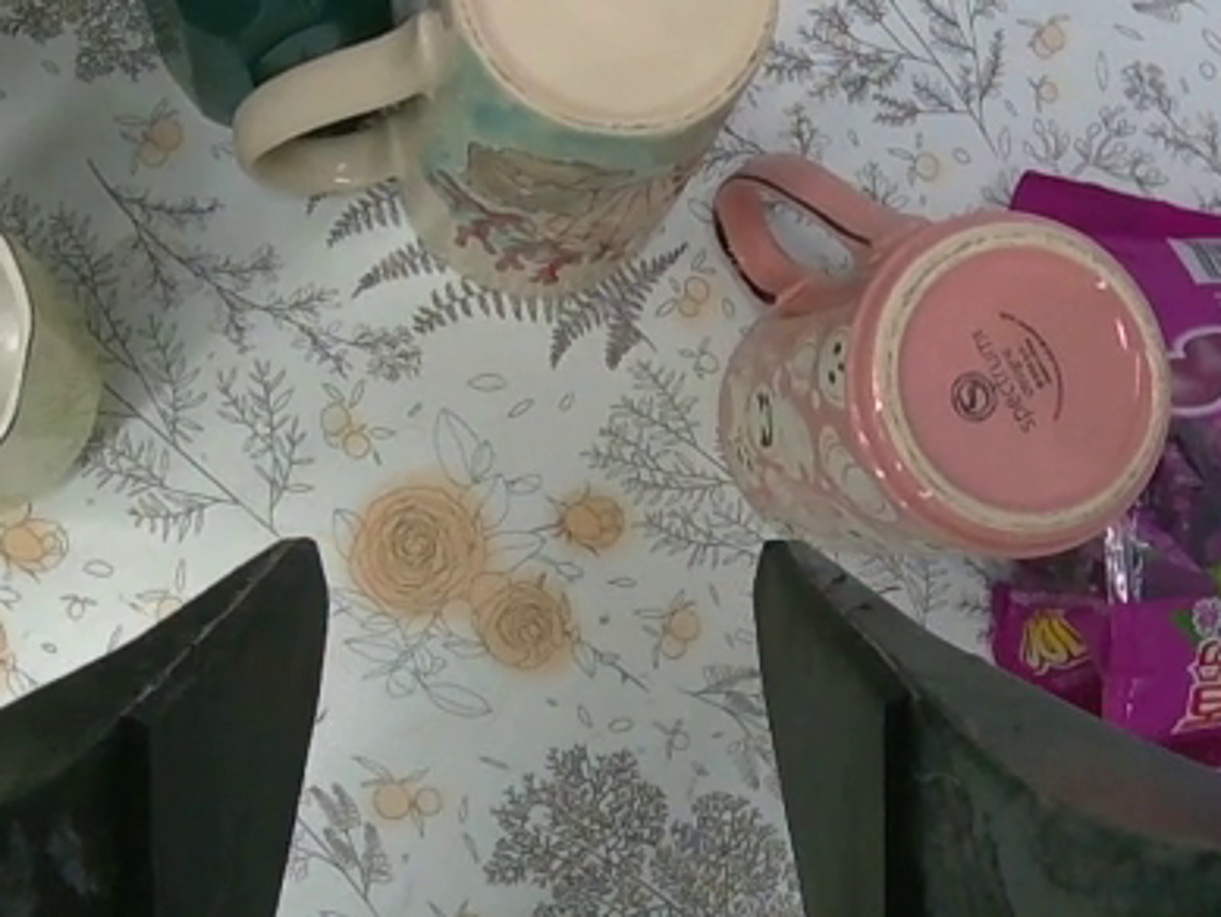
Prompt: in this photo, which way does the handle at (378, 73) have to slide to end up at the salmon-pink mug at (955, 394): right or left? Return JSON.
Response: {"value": "right"}

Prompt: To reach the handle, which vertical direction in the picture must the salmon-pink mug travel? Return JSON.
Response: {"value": "up"}

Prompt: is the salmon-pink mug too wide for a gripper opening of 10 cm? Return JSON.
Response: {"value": false}

